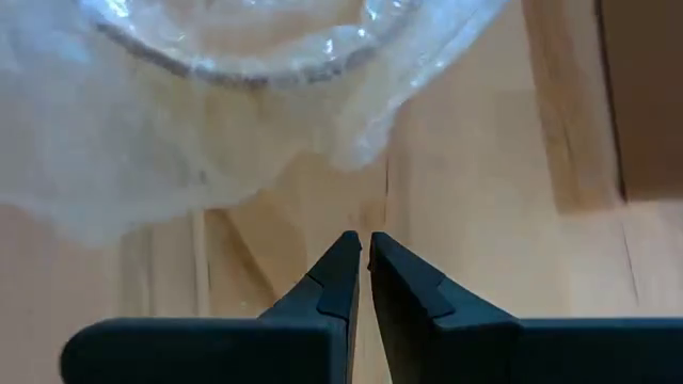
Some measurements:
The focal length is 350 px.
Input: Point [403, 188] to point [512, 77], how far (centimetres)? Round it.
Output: Approximately 9 centimetres.
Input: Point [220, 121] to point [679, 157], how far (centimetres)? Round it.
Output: Approximately 22 centimetres.
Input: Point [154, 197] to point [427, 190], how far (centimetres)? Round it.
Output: Approximately 13 centimetres.
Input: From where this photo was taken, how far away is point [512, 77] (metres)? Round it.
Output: Roughly 0.18 metres.
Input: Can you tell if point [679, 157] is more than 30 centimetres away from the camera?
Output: No.
